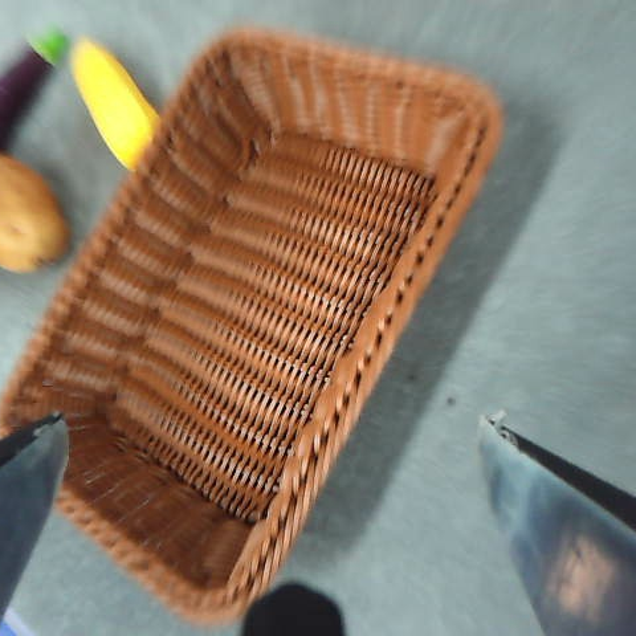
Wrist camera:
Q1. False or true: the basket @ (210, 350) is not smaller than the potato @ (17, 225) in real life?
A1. True

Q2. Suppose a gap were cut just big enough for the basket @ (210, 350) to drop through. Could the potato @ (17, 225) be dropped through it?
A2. Yes

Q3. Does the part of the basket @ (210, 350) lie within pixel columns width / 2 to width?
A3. No

